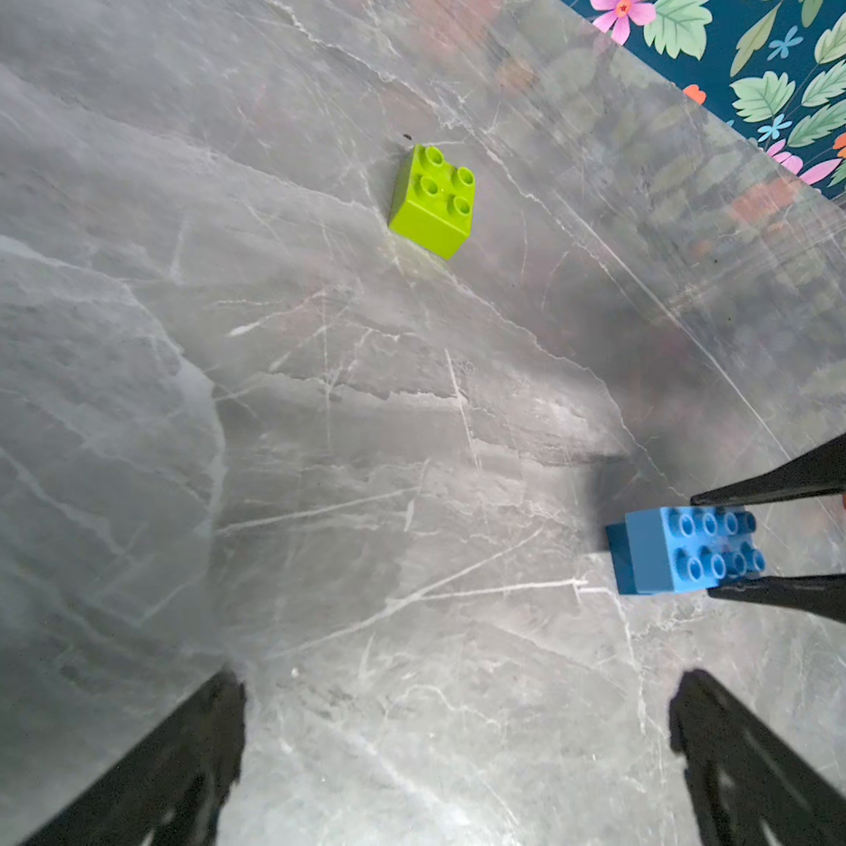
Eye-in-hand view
1. Would moving the lime brick seen at <433, 186> rightward in the camera view bring it horizontally closer to the light-blue studded plastic brick seen at <678, 550>?
yes
2. Turning the image 90 degrees clockwise, in which half would the light-blue studded plastic brick seen at <678, 550> land, bottom or top?
bottom
